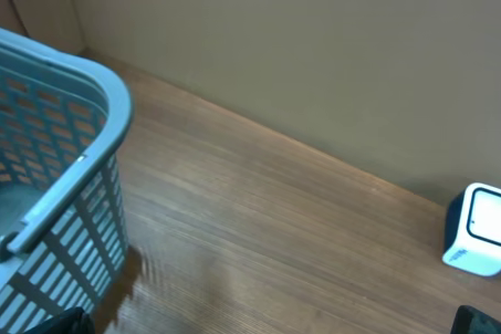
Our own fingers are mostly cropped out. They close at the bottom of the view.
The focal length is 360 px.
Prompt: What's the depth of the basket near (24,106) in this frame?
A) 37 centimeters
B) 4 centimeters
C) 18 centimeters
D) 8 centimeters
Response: A) 37 centimeters

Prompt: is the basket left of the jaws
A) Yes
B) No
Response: A) Yes

